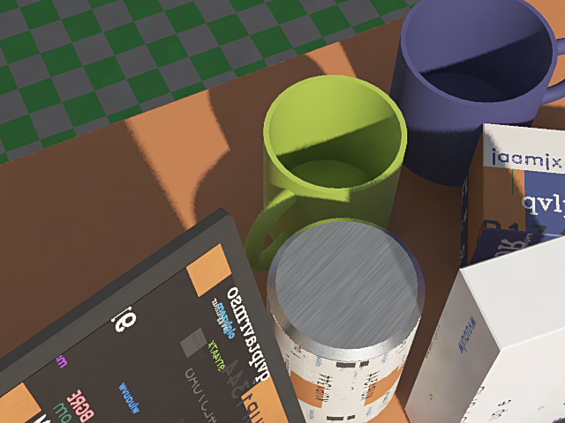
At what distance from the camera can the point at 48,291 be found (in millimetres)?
562

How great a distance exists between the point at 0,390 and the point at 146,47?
143.9 centimetres

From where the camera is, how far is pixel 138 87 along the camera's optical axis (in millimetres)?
1684

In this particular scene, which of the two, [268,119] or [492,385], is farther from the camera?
[268,119]

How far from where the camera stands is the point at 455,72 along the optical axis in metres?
0.642

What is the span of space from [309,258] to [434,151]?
0.158 metres

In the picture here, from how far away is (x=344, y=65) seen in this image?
0.649 m

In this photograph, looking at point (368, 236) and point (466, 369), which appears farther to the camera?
point (368, 236)

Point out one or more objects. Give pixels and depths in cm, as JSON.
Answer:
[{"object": "can", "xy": [344, 316], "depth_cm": 43.7}]

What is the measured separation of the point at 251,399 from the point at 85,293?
0.166 m

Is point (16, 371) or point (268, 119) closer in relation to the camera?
point (16, 371)

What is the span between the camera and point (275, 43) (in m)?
1.739

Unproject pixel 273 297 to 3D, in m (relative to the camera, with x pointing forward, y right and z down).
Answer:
(0.444, -0.004, 0.040)

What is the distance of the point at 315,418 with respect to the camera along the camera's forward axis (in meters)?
0.507

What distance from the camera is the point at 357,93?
21.33 inches

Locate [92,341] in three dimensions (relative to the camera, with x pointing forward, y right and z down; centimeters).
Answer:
(36.0, -7.1, 4.9)

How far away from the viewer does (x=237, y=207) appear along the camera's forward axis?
592 millimetres

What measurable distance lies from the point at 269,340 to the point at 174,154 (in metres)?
0.217
